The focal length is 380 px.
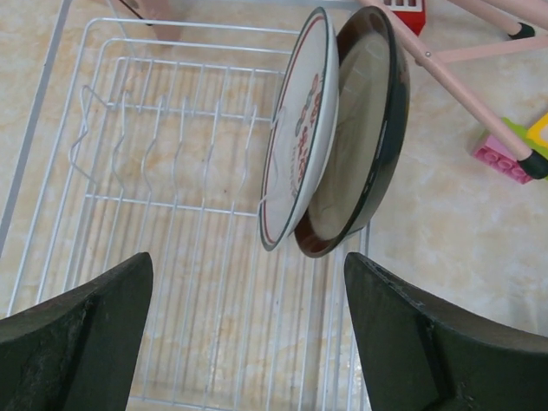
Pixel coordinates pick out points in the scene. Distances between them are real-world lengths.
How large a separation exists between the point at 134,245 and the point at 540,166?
0.403 m

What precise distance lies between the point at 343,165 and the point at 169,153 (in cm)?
22.0

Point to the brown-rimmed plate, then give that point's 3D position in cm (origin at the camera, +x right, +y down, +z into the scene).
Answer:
(363, 127), at (6.5, -5.6, 27.5)

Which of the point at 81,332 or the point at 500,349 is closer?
the point at 500,349

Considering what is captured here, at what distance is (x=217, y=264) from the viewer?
40.1cm

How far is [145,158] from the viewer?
1.399 feet

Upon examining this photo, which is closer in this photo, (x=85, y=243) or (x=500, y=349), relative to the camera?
(x=500, y=349)

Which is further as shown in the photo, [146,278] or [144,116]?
[144,116]

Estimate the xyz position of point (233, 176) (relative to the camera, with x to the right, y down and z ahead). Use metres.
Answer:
(-0.046, -0.033, 0.425)

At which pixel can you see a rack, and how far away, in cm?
[215, 208], 41.6 cm

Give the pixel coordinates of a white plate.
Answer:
(298, 127)

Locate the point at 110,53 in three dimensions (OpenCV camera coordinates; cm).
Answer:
(-20.7, -19.3, 46.5)

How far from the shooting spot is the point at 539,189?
42.1cm

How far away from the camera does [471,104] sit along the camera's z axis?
33.5cm

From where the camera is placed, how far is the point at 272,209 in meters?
0.342

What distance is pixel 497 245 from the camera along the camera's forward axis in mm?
406

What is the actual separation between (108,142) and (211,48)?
6.73 inches

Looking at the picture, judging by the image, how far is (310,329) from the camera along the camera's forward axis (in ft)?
1.264

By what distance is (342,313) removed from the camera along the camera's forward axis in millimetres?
389

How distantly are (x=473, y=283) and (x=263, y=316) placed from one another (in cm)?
22.2
